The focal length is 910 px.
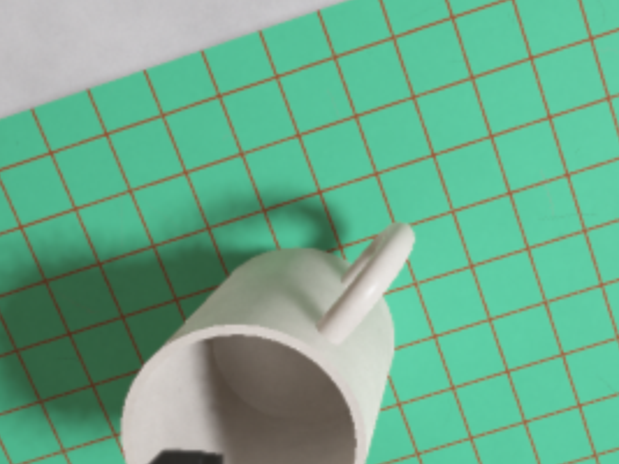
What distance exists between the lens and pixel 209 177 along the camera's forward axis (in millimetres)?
362

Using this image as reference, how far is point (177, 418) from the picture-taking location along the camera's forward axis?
33.0 centimetres

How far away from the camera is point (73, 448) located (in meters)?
0.40

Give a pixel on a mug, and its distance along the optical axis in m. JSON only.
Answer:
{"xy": [277, 388], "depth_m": 0.374}

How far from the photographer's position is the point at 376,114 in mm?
344

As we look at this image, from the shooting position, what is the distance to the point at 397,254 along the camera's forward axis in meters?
0.29
